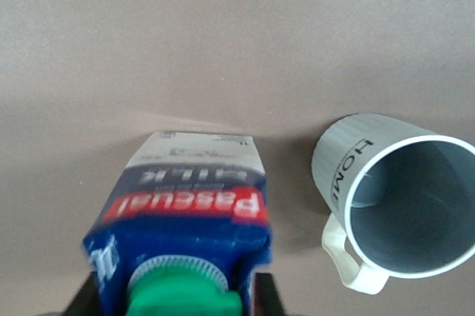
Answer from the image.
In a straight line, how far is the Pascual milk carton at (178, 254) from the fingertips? about 1.8 in
